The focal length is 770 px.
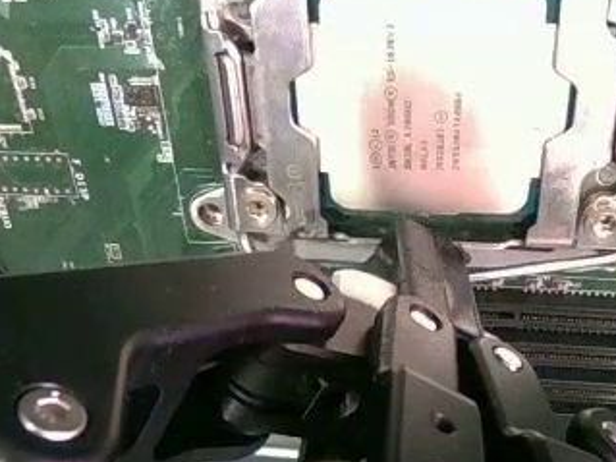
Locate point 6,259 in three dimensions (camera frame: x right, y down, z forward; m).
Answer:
(-0.073, 0.007, 0.190)

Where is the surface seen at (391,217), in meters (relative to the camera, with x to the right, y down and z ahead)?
(0.017, -0.003, 0.155)

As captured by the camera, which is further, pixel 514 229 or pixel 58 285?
pixel 514 229

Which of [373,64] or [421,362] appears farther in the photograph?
[373,64]

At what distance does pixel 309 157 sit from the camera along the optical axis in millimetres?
152

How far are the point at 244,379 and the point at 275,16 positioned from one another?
6.8cm

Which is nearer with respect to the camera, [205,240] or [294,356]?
[294,356]

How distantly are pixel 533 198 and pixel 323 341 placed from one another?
6.1 centimetres

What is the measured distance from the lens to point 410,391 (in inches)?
3.65

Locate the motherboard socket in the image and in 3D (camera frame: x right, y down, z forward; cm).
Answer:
(242, 82), at (-1.2, -2.8, 14.9)

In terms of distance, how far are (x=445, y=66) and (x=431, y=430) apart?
7.3cm

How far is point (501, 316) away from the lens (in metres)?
0.169

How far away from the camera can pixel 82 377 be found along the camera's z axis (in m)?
0.076

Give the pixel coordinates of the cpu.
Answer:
(425, 103)

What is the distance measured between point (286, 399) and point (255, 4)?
0.072m

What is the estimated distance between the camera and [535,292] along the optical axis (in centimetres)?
16.5

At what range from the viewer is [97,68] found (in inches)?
6.32

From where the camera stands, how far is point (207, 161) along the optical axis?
0.166 metres

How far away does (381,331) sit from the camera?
0.111 meters
